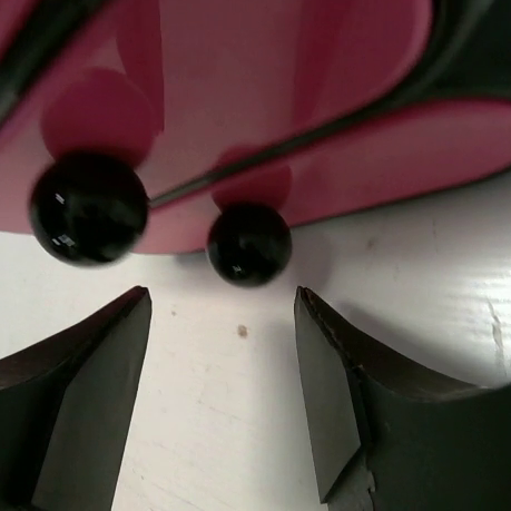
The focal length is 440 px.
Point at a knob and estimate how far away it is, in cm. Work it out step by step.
Pixel: (88, 202)
Endpoints: (30, 208), (147, 208)
Apparent span = 147 - 30 = 117 px
True span ≈ 3.0 cm
Distance from the camera = focal length · true span / apparent span = 440 · 3.0 / 117 = 11.3 cm
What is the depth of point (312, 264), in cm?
17.8
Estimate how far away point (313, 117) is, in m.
0.097
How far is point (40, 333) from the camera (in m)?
0.386
